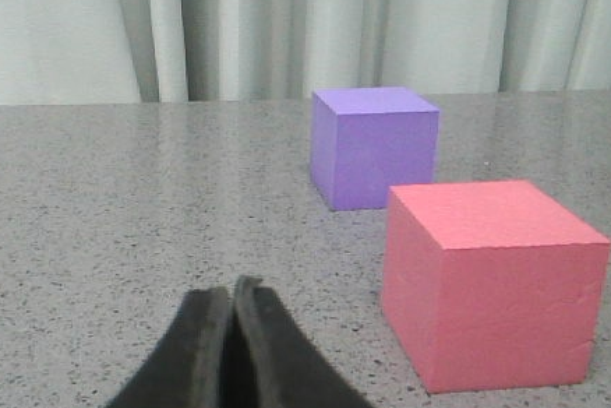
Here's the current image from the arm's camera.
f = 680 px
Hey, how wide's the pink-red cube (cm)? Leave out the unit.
8.6
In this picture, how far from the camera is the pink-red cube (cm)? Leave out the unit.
23.8
